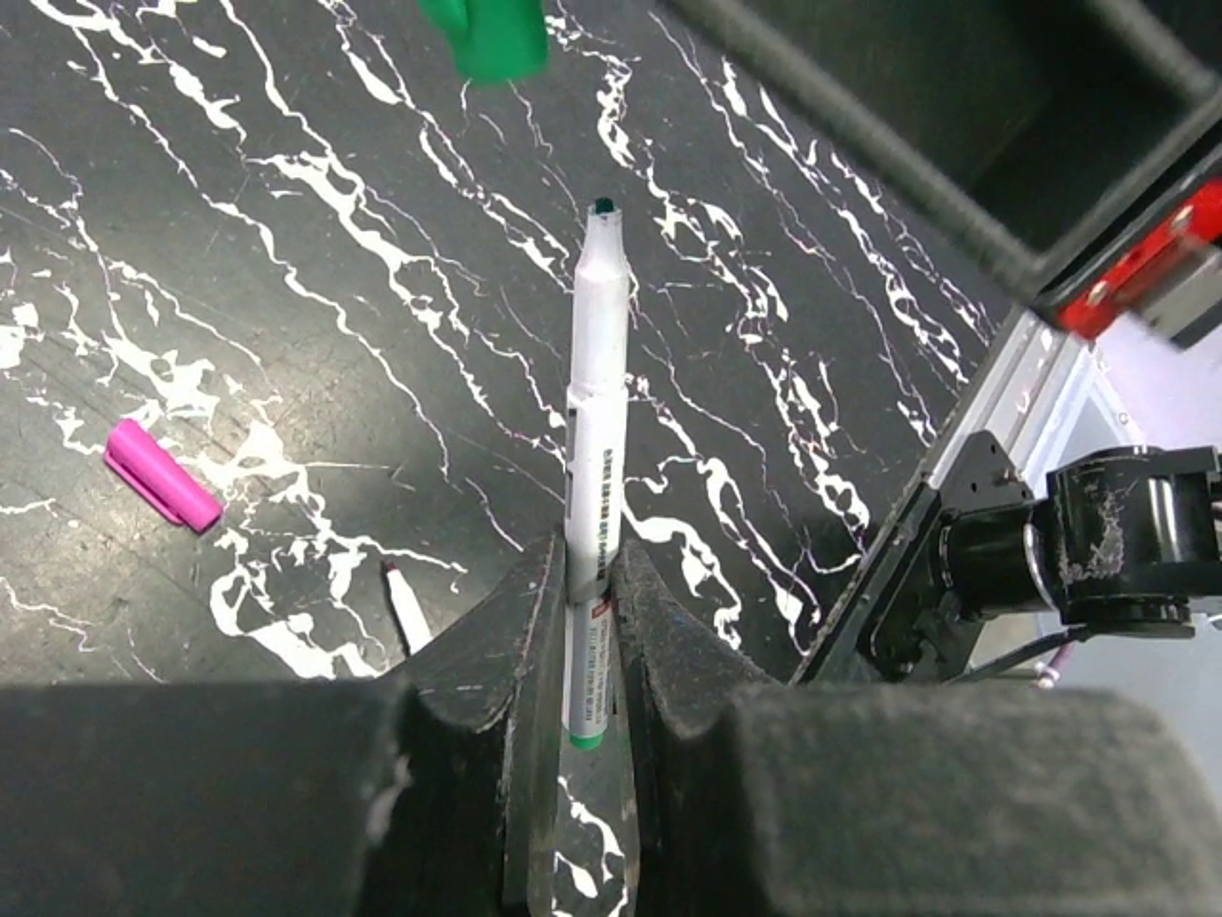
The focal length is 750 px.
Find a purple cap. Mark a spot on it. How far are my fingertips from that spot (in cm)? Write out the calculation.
Where the fingertips would meet: at (588, 559), depth ≈ 14.9 cm
Purple cap: at (134, 453), depth ≈ 23.7 cm
Ahead = object depth - fingertip depth = 23.7 - 14.9 = 8.8 cm
Right of the fingertips ≈ -14.6 cm
Down from the fingertips ≈ -2.2 cm
Distance = √(ahead² + right² + down²) = √(8.8² + (-14.6)² + (-2.2)²) = 17.2 cm
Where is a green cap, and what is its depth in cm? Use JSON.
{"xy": [499, 37], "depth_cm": 7.6}
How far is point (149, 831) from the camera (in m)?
0.030
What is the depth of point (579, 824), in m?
0.296
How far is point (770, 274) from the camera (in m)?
0.428
